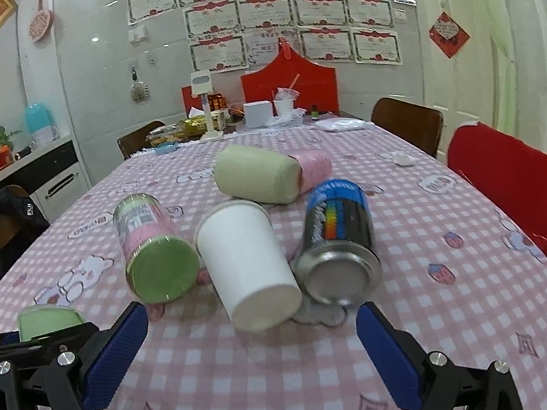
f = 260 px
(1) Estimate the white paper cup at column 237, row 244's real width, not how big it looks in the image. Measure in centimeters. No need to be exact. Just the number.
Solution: 6
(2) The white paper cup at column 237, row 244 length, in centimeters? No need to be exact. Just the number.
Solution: 11
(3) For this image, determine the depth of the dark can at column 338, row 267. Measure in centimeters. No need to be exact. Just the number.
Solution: 17
